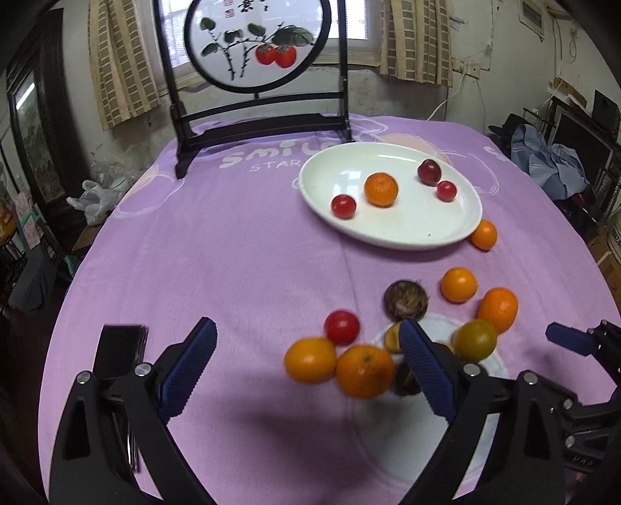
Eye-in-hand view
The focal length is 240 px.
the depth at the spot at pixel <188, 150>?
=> 43.5 cm, roughly.
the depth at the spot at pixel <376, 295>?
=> 21.7 cm, roughly.
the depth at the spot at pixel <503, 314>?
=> 15.0 cm, roughly.
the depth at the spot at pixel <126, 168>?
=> 99.6 cm, roughly.
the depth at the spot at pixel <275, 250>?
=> 26.0 cm, roughly.
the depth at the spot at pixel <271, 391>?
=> 16.4 cm, roughly.
